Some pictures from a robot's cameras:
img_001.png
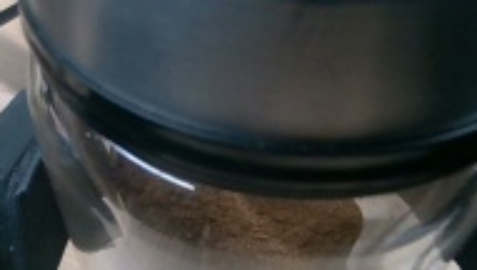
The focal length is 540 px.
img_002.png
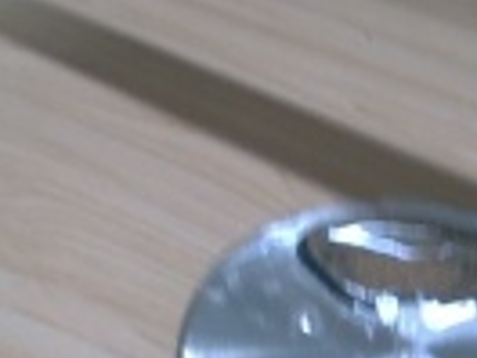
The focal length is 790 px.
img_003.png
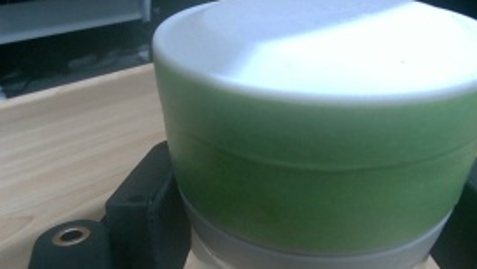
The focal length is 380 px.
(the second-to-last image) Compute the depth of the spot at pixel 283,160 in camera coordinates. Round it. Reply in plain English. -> The spot at pixel 283,160 sits 0.32 m from the camera.
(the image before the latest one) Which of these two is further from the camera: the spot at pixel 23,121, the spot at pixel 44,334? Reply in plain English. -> Of the spot at pixel 23,121 and the spot at pixel 44,334, the one farther from the camera is the spot at pixel 23,121.
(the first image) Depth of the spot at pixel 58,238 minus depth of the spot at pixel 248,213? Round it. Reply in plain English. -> The additional distance from the camera to the spot at pixel 58,238, beyond the spot at pixel 248,213, is 0.02 m.
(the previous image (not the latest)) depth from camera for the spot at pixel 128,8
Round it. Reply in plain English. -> The spot at pixel 128,8 is at a depth of 0.44 m.
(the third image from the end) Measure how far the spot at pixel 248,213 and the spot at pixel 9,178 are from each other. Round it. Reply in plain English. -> The 3D distance between the spot at pixel 248,213 and the spot at pixel 9,178 comes to 0.03 m.
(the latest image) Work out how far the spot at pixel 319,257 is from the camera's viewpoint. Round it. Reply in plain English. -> The distance between the camera and the spot at pixel 319,257 comes out to 0.06 m.
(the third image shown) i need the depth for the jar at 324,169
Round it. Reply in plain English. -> Along the camera's viewing axis, the jar at 324,169 is 0.05 m out.
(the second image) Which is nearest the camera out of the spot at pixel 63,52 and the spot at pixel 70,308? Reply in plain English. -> The spot at pixel 63,52 and the spot at pixel 70,308 differ in depth, and the closer of them is the spot at pixel 70,308.
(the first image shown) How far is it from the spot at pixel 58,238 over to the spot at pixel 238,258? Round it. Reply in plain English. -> As the crow flies, the spot at pixel 58,238 to the spot at pixel 238,258 is 0.03 m.
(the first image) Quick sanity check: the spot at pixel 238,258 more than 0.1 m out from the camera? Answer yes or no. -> No.
